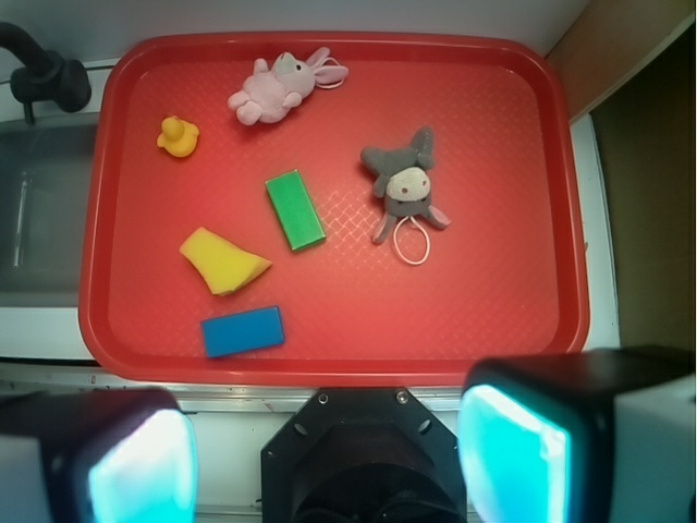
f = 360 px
**Question:** In this photo, which way should my eyes move to go from the grey plush mouse to the yellow duck, left or right?
**Answer:** left

**Question:** Assuming the lens faces south, is the grey plush mouse west or east of the yellow sponge?
**Answer:** west

**Question:** When packing a bag, which of the green block near (295, 209) or the red tray near (457, 337) is the less bulky item to fit in?
**Answer:** the green block

**Question:** If you swept your eyes up from the bottom edge of the picture, which of the yellow sponge or the pink plush bunny would you come to first?
**Answer:** the yellow sponge

**Question:** Which direction word would guide someone correctly about where the yellow duck is relative to the green block near (295, 209), right or left?
**Answer:** left

